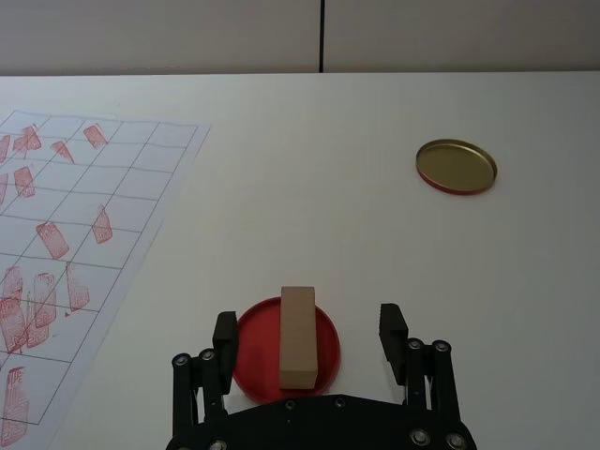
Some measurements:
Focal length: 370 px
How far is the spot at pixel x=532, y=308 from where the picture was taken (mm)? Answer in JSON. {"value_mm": 254}
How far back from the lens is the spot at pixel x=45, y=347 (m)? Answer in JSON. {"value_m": 0.240}
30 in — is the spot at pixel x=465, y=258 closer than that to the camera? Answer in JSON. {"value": true}
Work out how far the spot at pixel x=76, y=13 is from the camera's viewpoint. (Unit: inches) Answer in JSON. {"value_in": 15.1}
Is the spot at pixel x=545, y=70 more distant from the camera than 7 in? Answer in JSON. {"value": true}
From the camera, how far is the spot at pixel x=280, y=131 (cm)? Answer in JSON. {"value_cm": 35.4}
